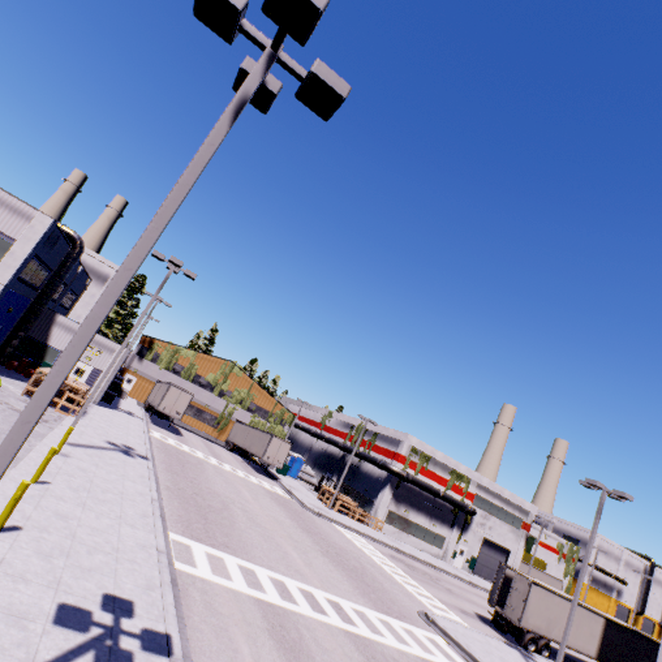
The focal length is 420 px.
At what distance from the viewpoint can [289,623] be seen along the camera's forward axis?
45.0ft

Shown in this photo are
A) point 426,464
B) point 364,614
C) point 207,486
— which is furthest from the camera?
point 426,464

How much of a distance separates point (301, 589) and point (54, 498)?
10.2m

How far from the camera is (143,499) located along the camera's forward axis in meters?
16.9

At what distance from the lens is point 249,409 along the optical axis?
5932 centimetres

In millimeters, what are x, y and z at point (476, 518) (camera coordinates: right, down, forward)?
(17761, 23112, 53456)

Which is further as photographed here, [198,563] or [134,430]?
[134,430]

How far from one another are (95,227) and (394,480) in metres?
63.6

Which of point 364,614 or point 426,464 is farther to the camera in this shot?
point 426,464

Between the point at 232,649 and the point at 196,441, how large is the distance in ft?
117

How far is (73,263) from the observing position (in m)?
31.5

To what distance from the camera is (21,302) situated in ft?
95.9

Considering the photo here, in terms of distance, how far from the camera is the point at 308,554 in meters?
23.1

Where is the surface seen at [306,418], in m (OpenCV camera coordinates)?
(-4.53, 15.71, 74.81)

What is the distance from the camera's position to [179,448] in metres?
34.3

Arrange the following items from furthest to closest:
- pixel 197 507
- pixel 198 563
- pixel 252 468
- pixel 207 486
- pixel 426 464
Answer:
pixel 426 464 > pixel 252 468 > pixel 207 486 > pixel 197 507 > pixel 198 563

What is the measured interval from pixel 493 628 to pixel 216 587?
24249mm

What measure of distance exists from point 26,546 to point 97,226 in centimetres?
7351

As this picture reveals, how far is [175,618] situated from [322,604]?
8705 millimetres

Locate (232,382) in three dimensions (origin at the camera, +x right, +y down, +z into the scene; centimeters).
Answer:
(-1401, 728, 5827)

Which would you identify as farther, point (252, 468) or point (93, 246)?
point (93, 246)

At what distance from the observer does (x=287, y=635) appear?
1286 cm

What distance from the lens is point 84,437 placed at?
21.5 meters
